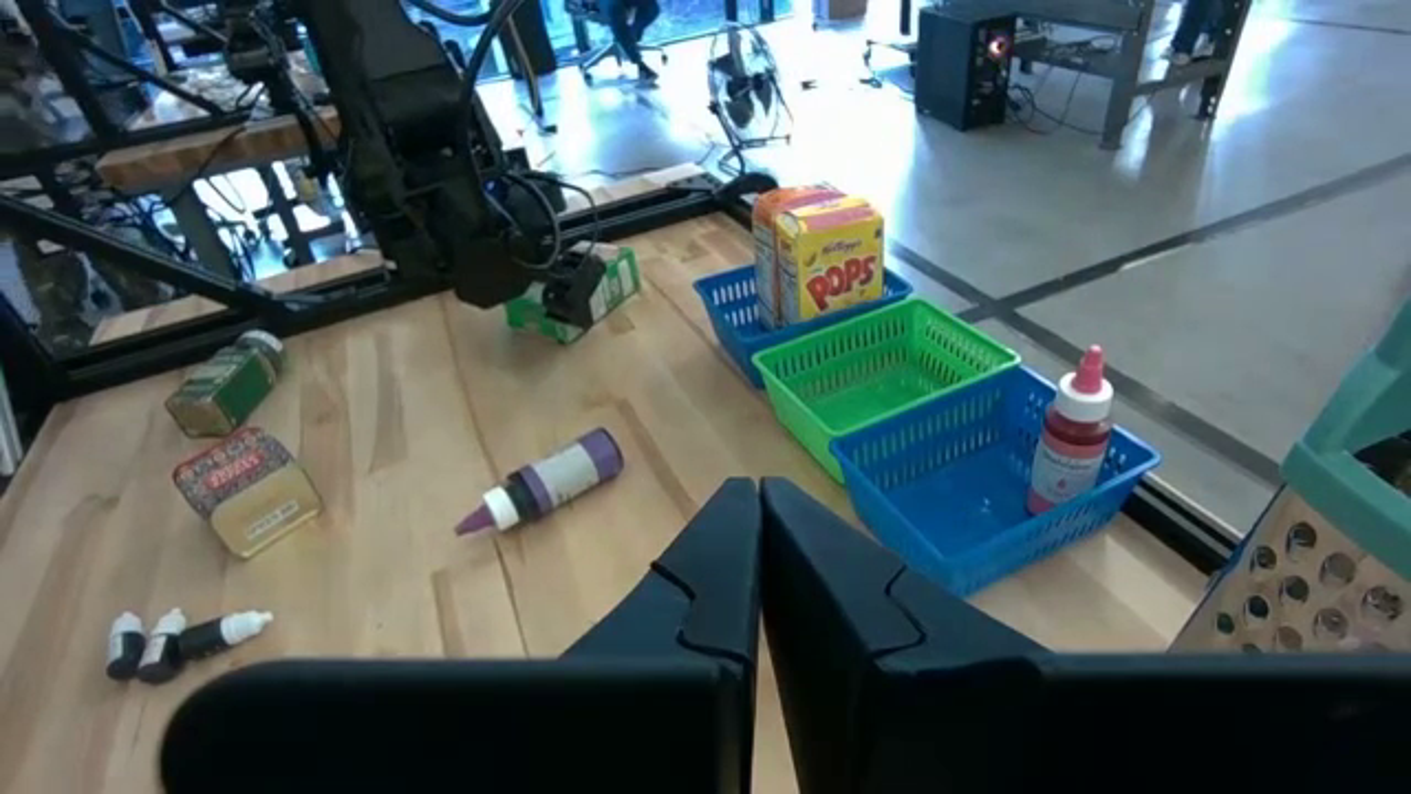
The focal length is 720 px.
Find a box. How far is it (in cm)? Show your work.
Location: (830, 243)
Endpoints: (827, 204), (834, 310)
Size in the image = sqrt((834 - 827)^2 + (310 - 204)^2) = 106 px
Physical size: about 8.0 cm
Distance = focal length * physical size / size in the image = 720 * 8.0 / 106 = 54.3 cm
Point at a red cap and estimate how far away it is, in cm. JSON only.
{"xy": [1090, 367], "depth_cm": 37.6}
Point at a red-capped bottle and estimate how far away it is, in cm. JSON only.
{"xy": [1070, 453], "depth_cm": 39.7}
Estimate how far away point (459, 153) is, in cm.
49.4
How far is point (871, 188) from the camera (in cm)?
295.8
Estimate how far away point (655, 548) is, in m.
0.460
